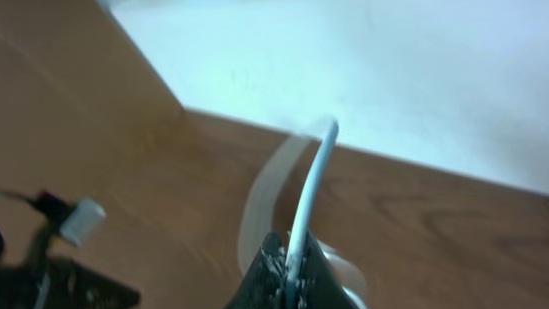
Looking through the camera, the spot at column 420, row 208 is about 56.6 centimeters away.
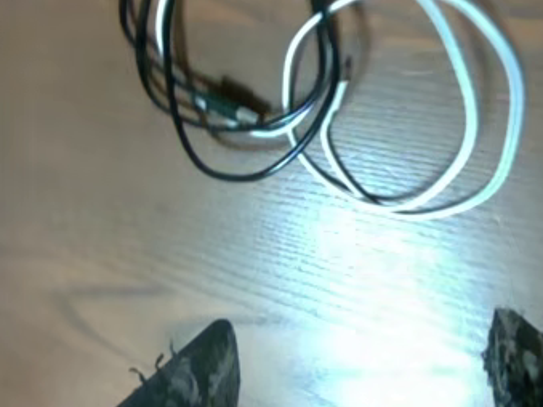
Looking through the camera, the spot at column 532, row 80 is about 23.2 centimeters away.
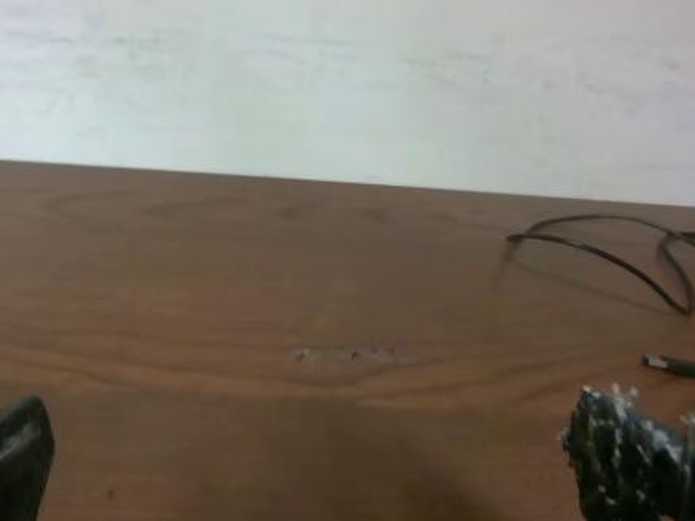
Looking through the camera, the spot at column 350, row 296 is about 42.4 centimeters away.
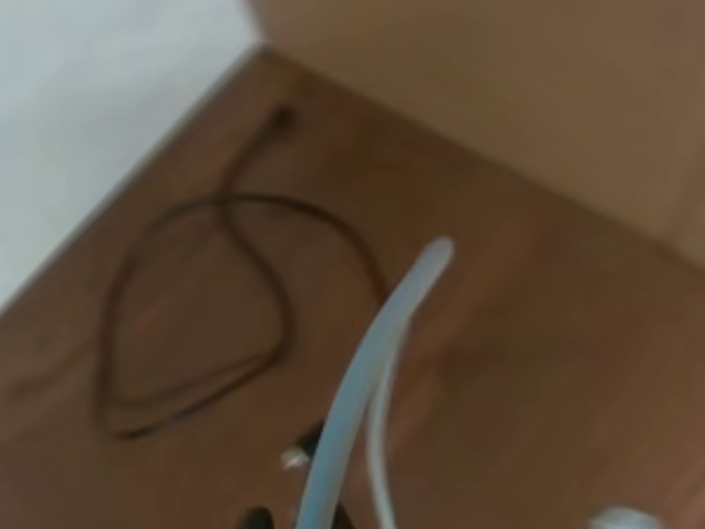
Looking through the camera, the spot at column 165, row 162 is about 69.8 centimeters away.
